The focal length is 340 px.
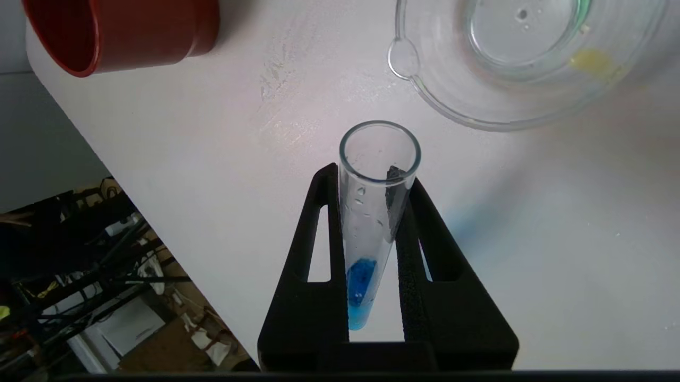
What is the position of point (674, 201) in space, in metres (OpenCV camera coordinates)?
(0.153, 0.006, 0.154)

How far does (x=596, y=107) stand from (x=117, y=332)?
8.935 ft

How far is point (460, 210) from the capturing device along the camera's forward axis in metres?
0.209

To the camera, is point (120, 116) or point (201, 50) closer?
point (201, 50)

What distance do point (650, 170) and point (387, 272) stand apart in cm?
16.3

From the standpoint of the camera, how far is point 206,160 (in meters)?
0.325

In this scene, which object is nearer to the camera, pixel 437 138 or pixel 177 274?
pixel 437 138

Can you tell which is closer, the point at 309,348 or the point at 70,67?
the point at 309,348

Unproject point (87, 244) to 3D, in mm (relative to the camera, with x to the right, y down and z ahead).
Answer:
(-1108, 251, 1509)

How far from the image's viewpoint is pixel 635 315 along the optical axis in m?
0.179

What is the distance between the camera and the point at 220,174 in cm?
32.1

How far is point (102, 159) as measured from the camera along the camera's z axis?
1.430 ft

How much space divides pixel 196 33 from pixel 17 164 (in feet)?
1.965

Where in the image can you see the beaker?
(510, 105)

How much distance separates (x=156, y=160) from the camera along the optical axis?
1.217 ft

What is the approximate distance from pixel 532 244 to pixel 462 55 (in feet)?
0.369

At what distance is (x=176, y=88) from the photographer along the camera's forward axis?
1.013 feet

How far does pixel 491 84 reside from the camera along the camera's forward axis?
0.574 ft
